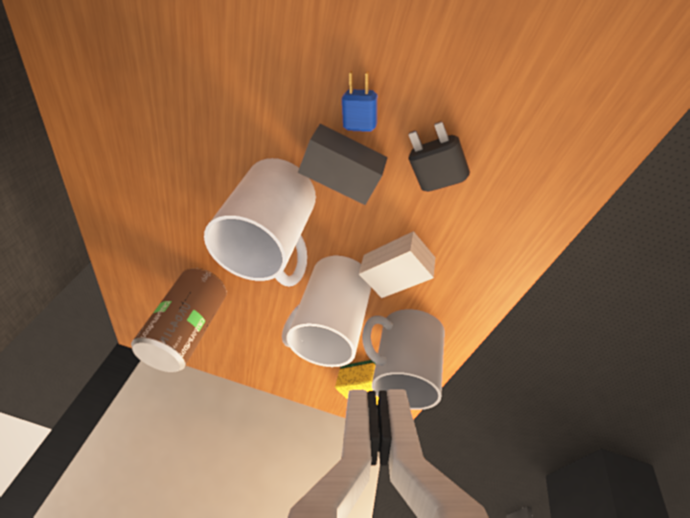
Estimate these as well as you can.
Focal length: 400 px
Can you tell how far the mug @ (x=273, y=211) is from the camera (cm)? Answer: The mug @ (x=273, y=211) sits about 33.9 centimetres away.
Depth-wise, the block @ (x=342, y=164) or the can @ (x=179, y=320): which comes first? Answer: the block
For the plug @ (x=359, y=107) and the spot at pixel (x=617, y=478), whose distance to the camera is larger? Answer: The spot at pixel (x=617, y=478) lies farther out.
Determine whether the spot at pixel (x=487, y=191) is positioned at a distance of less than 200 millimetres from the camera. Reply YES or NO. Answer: NO
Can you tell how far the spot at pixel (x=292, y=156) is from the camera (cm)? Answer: Around 38.3 centimetres.
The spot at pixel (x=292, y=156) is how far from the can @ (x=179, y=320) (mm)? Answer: About 241 millimetres apart.
